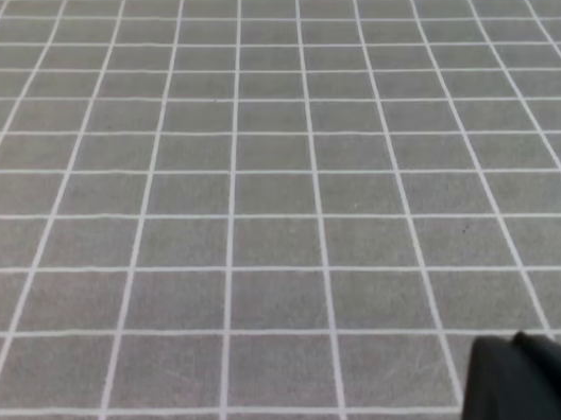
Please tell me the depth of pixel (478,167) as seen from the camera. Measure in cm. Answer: Roughly 45.0 centimetres
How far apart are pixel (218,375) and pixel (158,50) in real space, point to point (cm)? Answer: Roughly 34.2 centimetres
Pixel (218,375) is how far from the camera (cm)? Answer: Roughly 31.3 centimetres
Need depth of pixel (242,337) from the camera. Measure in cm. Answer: Roughly 33.1 centimetres
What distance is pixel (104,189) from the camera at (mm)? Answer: Roughly 420 millimetres
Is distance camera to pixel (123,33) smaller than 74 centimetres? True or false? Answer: True
